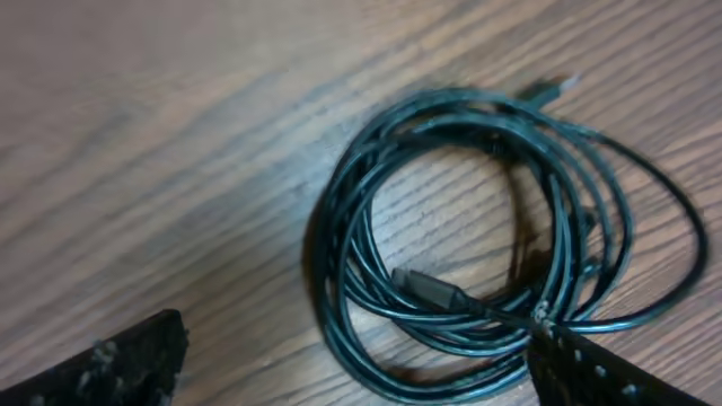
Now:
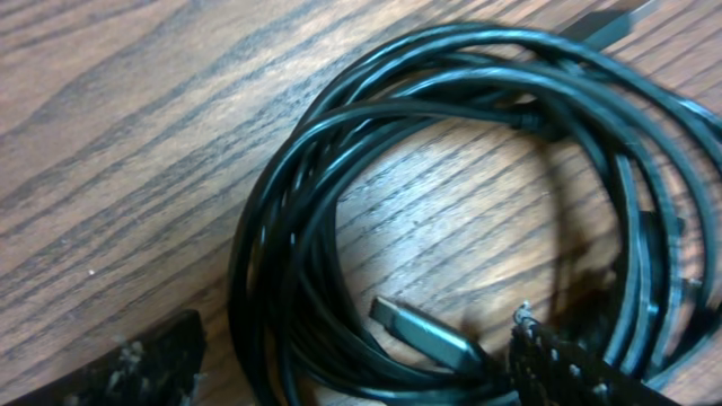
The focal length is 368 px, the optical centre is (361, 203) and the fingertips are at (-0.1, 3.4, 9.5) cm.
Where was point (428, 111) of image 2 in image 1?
[433, 141]
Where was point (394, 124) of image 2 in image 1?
[411, 148]
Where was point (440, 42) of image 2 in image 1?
[440, 100]
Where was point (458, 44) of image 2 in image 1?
[451, 102]
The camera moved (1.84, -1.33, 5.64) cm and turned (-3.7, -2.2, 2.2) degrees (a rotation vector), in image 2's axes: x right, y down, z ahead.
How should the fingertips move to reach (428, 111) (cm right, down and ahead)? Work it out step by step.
Match in image 1: (433, 141)
Lens distortion: small
Without the rotation = (433, 141) rotated by (3.7, 2.2, -2.2) degrees = (446, 113)
Disparity in x = 446 − 428 = 18 px
Pixels from centre = 446 − 361 = 85 px
Depth = (focal length × move right − pixels from centre × move ahead) / disparity = (368 × 1.84 − 85 × 5.64) / 18 = (677.12 − 479.4) / 18 = 197.72 / 18 = 11.0 cm
Right of the camera = (x − centre x) × depth / focal length = (428 − 361) × 11.0 / 368 = 2.0 cm
Down from the camera = (y − centre y) × depth / focal length = (111 − 203) × 11.0 / 368 = -2.8 cm
Offset = (right, down, depth) − fingertips = (2.0, -2.8, 11.0) − (-0.1, 3.4, 9.5) = (2.1, -6.2, 1.5) cm
If I closed now, would that point be between the fingertips? no
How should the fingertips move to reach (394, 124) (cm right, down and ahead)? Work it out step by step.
Match in image 1: (411, 148)
Lens distortion: small
Without the rotation = (411, 148) rotated by (3.7, 2.2, -2.2) degrees = (424, 121)
Disparity in x = 424 − 394 = 30 px
Pixels from centre = 424 − 361 = 63 px
Depth = (focal length × move right − pixels from centre × move ahead) / disparity = (368 × 1.84 − 63 × 5.64) / 30 = (677.12 − 355.32) / 30 = 321.8 / 30 = 10.7 cm
Right of the camera = (x − centre x) × depth / focal length = (394 − 361) × 10.7 / 368 = 1.0 cm
Down from the camera = (y − centre y) × depth / focal length = (124 − 203) × 10.7 / 368 = -2.3 cm
Offset = (right, down, depth) − fingertips = (1.0, -2.3, 10.7) − (-0.1, 3.4, 9.5) = (1.1, -5.7, 1.2) cm
If I closed now, would that point be between the fingertips? no
